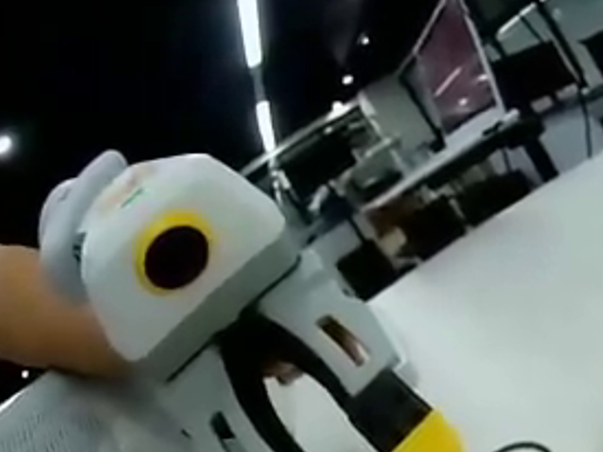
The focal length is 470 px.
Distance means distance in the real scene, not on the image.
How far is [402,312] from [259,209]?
0.33 m

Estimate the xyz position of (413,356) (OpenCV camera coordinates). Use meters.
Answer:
(0.084, 0.099, 0.336)

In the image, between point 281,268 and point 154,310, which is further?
point 281,268

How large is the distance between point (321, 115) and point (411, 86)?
1.00 meters

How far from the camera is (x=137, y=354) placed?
0.15 metres

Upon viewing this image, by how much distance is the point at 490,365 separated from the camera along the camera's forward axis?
0.25m

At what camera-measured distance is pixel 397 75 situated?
15.840 feet

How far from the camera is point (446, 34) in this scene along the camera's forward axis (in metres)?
0.74

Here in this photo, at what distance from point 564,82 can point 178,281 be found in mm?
2704

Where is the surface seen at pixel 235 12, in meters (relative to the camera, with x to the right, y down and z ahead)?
(-0.562, -1.485, 2.998)

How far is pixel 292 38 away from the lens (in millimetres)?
3907

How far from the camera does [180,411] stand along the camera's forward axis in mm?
163

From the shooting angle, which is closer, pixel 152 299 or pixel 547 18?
pixel 152 299

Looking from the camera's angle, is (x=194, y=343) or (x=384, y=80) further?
(x=384, y=80)

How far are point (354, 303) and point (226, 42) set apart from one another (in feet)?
11.69

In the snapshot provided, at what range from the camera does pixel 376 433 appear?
129 millimetres

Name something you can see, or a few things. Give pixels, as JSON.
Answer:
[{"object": "thin black rubber ring", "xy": [525, 446]}]

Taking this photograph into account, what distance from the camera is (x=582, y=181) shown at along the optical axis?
514 mm
